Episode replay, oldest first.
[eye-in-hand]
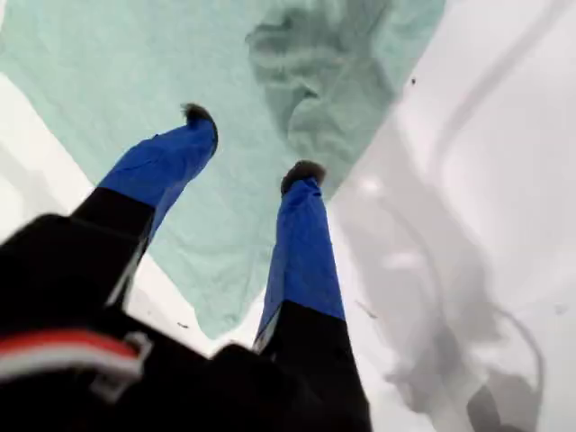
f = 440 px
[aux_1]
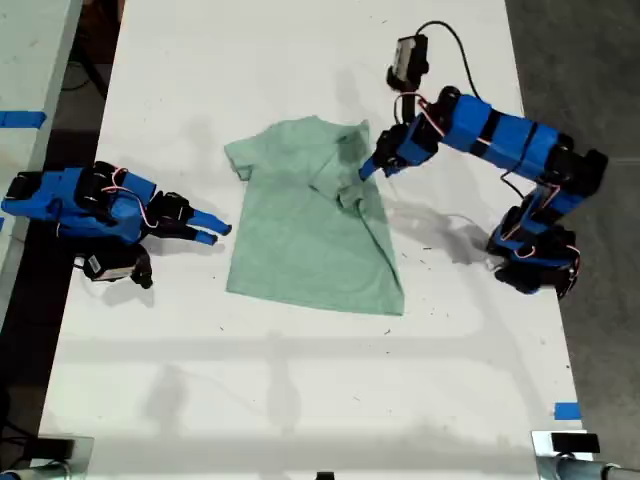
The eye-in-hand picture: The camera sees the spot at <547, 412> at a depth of 25.9 cm.
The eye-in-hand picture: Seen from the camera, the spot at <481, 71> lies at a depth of 20.0 cm.
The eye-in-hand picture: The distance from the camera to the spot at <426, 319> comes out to 27.8 cm.
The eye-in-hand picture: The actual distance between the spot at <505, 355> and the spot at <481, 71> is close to 16.5 cm.
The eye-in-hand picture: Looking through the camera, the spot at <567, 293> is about 22.5 cm away.
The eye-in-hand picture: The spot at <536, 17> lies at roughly 18.1 cm from the camera.
